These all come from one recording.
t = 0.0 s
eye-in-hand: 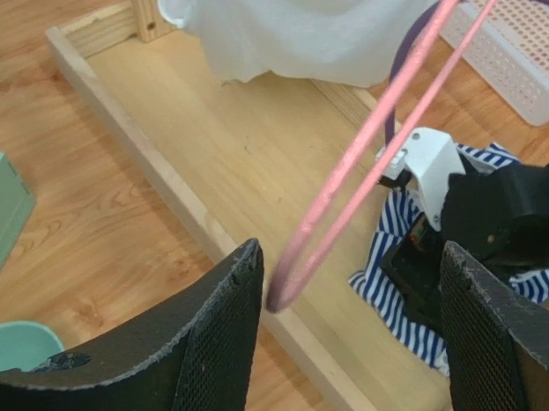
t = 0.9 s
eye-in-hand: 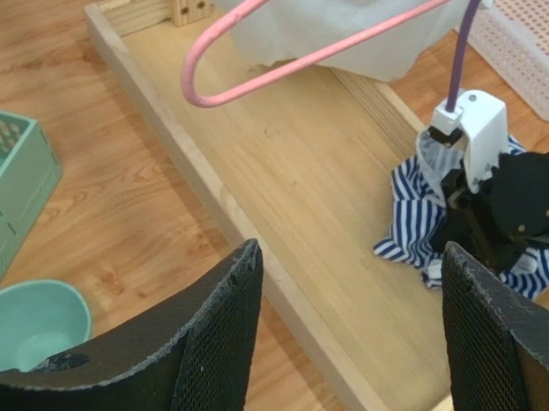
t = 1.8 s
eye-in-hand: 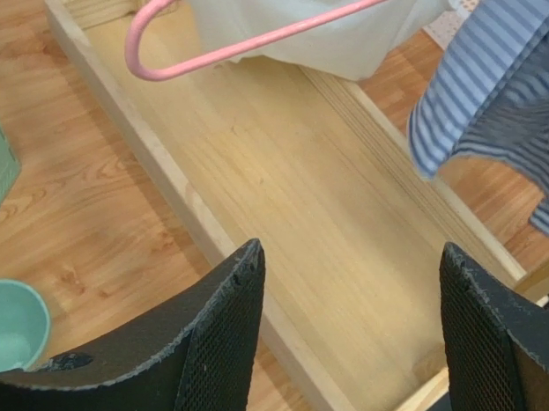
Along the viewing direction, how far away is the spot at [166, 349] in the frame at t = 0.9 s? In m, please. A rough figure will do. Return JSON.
{"estimate_m": 0.08}

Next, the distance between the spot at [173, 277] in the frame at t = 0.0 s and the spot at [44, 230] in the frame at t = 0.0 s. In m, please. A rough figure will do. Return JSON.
{"estimate_m": 0.13}

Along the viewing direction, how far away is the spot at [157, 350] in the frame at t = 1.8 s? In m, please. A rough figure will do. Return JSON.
{"estimate_m": 0.08}

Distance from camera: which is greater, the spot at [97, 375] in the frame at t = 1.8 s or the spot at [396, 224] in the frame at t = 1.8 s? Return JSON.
{"estimate": "spot at [396, 224] in the frame at t = 1.8 s"}

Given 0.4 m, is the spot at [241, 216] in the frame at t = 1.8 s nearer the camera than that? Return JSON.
{"estimate": false}

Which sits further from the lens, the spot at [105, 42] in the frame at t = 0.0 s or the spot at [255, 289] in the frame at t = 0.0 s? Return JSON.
{"estimate": "spot at [105, 42] in the frame at t = 0.0 s"}

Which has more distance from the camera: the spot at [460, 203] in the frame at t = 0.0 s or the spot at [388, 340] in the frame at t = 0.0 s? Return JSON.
{"estimate": "spot at [388, 340] in the frame at t = 0.0 s"}

